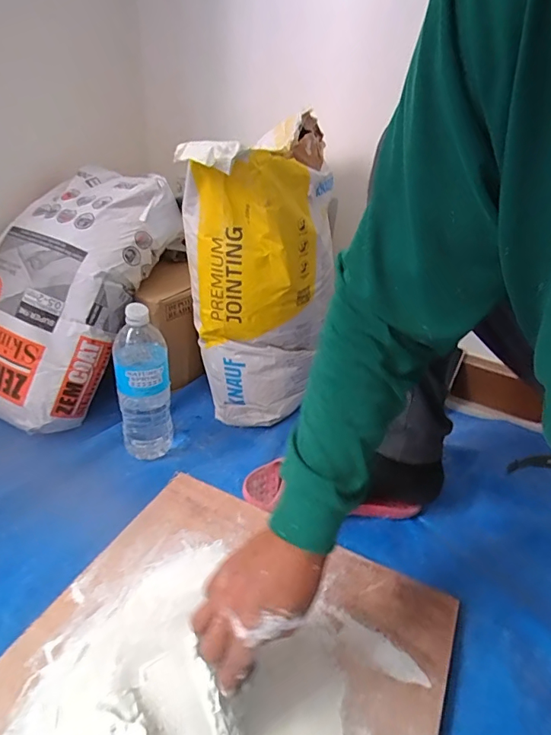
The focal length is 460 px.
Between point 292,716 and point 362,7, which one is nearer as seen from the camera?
point 292,716

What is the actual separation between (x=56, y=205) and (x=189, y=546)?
611 millimetres

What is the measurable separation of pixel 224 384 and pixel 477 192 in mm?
589

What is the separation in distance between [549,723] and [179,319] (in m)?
0.73

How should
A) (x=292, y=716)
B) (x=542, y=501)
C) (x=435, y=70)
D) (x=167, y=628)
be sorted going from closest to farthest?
(x=435, y=70), (x=292, y=716), (x=167, y=628), (x=542, y=501)

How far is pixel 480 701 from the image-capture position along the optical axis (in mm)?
484

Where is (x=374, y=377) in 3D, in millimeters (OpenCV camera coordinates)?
(89, 9, 413)

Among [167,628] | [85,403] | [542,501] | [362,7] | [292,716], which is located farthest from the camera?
[362,7]

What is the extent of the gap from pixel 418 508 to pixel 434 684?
0.803 ft

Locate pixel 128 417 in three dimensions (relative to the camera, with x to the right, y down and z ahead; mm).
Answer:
(-227, 77, 706)

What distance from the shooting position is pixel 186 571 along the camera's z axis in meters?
0.57

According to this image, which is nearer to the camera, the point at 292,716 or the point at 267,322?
the point at 292,716

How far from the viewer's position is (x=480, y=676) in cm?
50.4

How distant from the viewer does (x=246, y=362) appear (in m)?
0.78

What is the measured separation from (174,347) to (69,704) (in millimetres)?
550

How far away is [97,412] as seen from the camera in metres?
0.81

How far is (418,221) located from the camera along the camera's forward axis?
0.31 meters

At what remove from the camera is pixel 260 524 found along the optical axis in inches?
24.92

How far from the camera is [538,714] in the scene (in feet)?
1.57

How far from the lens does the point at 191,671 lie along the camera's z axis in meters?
0.48

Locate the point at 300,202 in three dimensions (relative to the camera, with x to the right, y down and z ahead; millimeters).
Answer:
(36, -238, 660)

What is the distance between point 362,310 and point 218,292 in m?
0.37

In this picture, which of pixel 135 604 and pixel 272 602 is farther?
pixel 135 604
